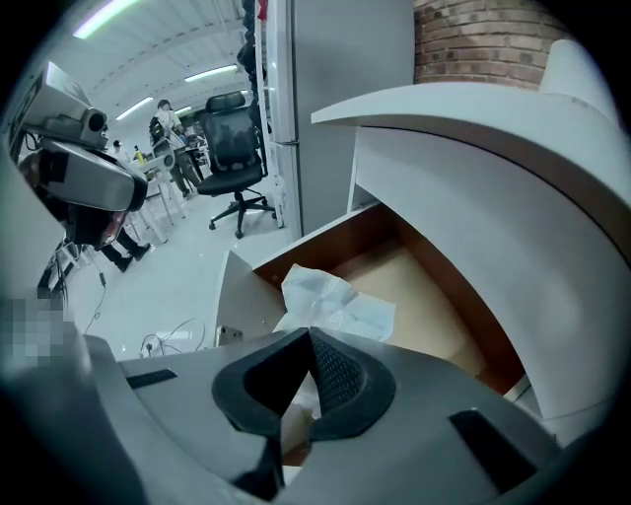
> Distance of the brown drawer floor located at <419, 295> from the lens?
(A) 28 cm (B) 41 cm (C) 20 cm
(C) 20 cm
> what is distance of the spot at pixel <229, 161> to the camera
(A) 439 cm (B) 115 cm (C) 59 cm (D) 225 cm
(B) 115 cm
> Measure the straight-line distance from the spot at pixel <216, 266> to the brown drawer floor located at <419, 295>.
(A) 113 cm (B) 224 cm (C) 57 cm
(A) 113 cm
